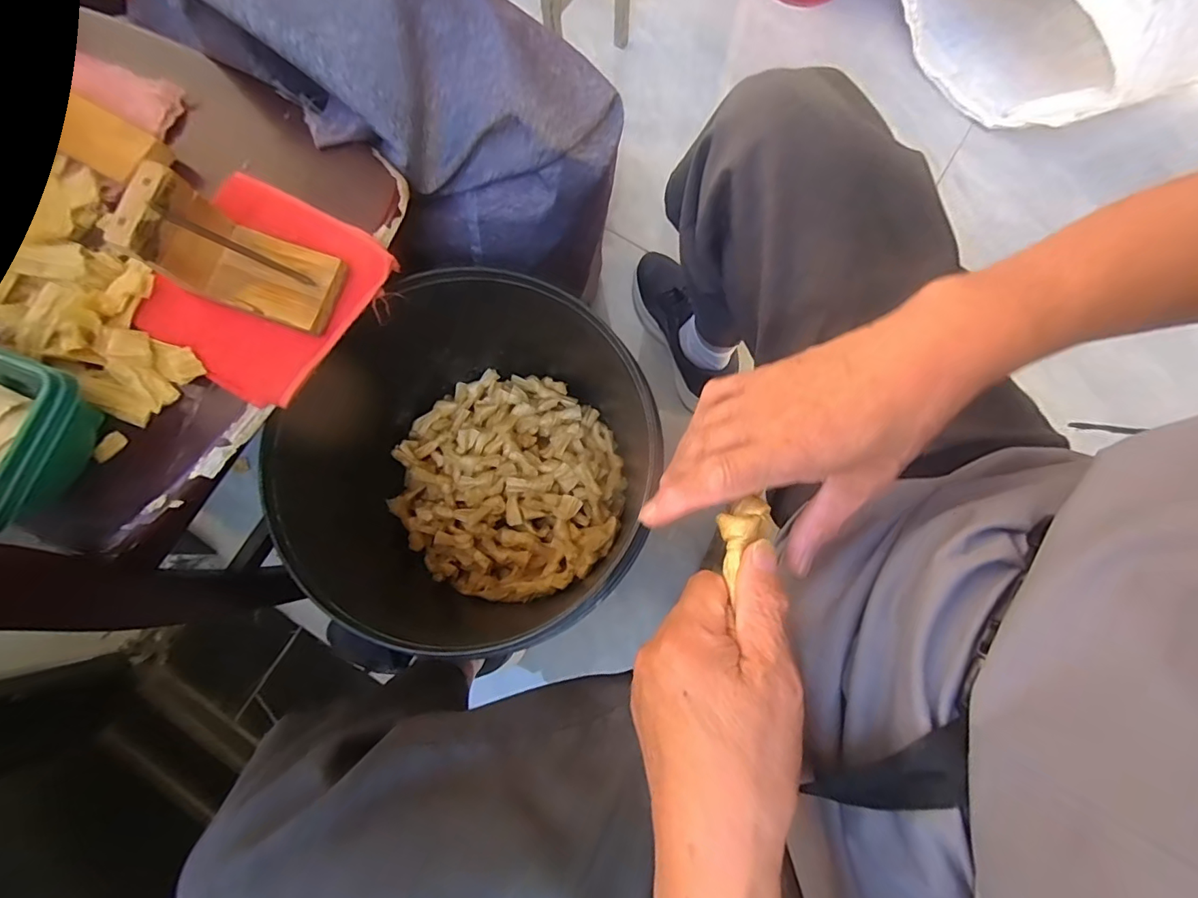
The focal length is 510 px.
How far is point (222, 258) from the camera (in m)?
0.33
